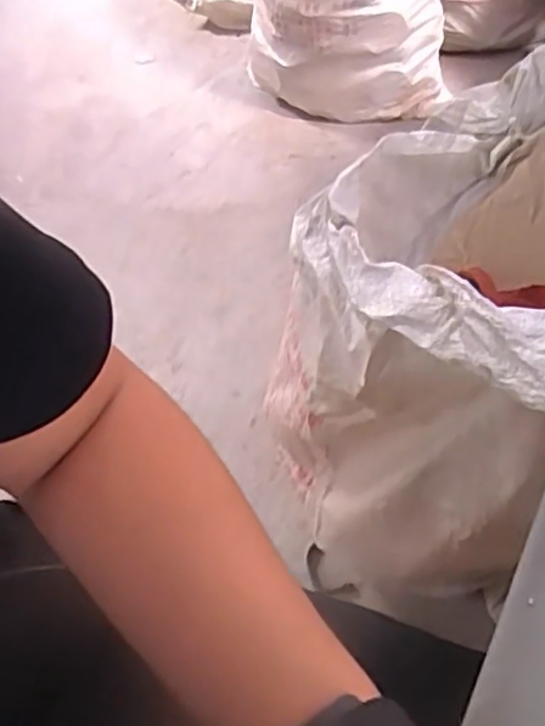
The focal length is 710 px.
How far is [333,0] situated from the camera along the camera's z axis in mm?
1386

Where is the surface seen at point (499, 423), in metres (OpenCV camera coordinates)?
(0.151, 0.039, 0.469)

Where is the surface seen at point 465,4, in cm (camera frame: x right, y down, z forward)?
(48.5, -90.6, 165.2)

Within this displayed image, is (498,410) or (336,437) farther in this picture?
(336,437)

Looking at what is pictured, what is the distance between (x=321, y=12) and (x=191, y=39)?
84.3 cm

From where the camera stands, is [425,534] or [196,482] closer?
[196,482]

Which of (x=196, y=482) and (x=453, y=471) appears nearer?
(x=196, y=482)

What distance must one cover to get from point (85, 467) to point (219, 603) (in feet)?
0.260

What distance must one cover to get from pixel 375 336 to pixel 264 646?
26.5cm

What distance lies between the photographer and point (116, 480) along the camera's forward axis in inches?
11.78

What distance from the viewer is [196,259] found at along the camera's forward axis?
1.417m

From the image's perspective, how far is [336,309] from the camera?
21.31 inches

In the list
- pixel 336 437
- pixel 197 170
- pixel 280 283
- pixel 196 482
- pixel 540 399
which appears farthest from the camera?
pixel 197 170

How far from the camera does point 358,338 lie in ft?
1.711

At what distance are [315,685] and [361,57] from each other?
4.880ft

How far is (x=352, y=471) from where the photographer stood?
0.773 m

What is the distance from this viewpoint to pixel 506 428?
18.25 inches

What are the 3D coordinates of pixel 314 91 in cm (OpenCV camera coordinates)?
(9.8, -63.5, 158.8)

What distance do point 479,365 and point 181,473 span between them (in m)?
0.170

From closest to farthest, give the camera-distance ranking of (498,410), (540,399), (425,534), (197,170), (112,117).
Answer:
(540,399) < (498,410) < (425,534) < (197,170) < (112,117)

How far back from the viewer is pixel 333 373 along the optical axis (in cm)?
57.9

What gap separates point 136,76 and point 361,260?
1.665 meters

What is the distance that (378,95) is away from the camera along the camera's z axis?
1.563 meters
